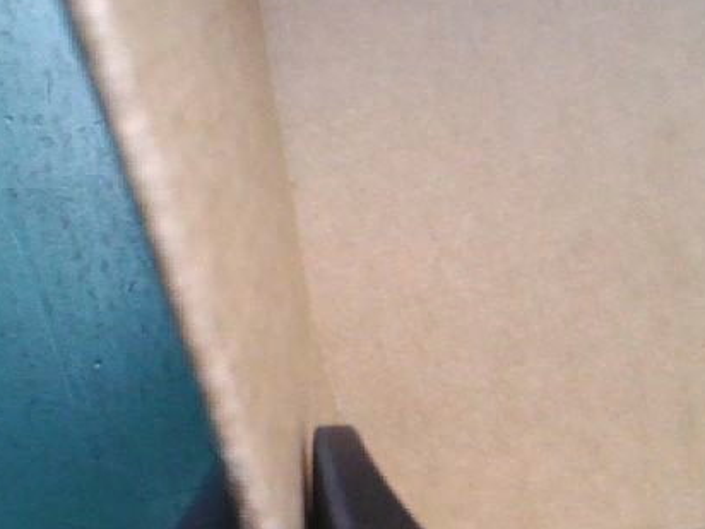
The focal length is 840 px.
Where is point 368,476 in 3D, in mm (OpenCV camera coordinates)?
(2, 25, 100)

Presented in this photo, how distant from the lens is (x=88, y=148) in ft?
0.979

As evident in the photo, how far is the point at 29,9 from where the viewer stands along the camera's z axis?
0.980ft

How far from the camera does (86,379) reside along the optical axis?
11.50 inches

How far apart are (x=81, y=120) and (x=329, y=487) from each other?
23.6 centimetres

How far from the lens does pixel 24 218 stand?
292 millimetres

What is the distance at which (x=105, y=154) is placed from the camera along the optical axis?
11.79 inches

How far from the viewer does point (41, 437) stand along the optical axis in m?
0.288

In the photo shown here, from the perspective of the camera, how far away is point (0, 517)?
0.283 meters

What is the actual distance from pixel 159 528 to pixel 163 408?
4.2 centimetres

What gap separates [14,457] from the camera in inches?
11.24

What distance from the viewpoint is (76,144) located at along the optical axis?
298 millimetres

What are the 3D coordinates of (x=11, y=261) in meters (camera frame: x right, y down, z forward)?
(-0.120, -0.001, 0.290)

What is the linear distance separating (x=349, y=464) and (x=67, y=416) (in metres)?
0.214

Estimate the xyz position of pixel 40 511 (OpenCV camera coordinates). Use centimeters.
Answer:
(-10.8, 8.5, 28.6)
